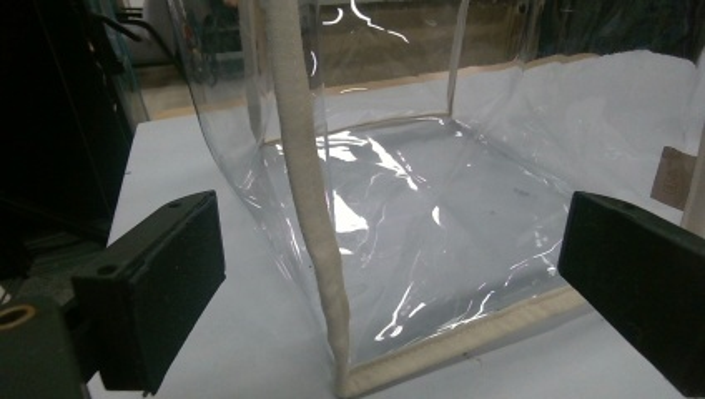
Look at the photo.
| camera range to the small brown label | 7.7 in. |
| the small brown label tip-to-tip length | 1.1 in. |
